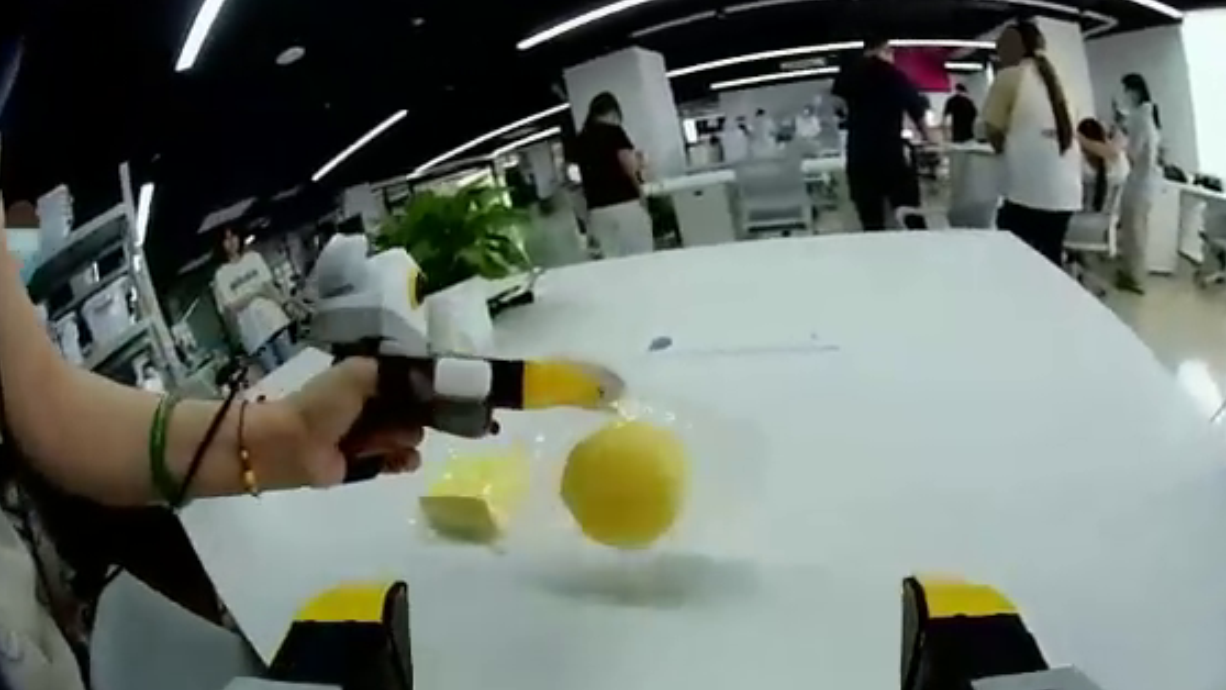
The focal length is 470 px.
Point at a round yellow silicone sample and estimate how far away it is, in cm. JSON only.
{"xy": [625, 477], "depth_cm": 25.7}
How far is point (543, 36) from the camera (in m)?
3.35
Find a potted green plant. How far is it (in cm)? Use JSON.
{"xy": [460, 236], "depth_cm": 75.6}
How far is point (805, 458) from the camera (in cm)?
37.2
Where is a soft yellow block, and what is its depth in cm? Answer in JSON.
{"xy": [480, 491], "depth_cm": 36.5}
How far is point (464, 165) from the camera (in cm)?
500.2
